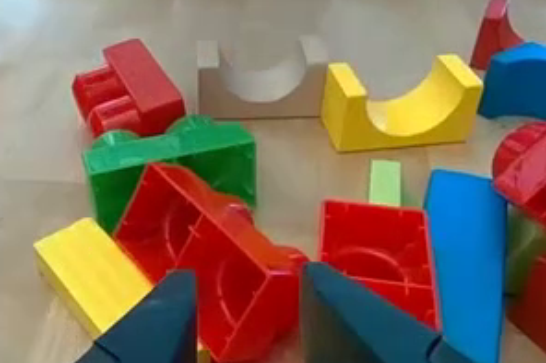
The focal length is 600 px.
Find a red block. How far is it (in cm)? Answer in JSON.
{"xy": [130, 100], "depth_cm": 25.1}
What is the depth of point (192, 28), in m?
0.37
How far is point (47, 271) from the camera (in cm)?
20.4
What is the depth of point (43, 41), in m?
0.36
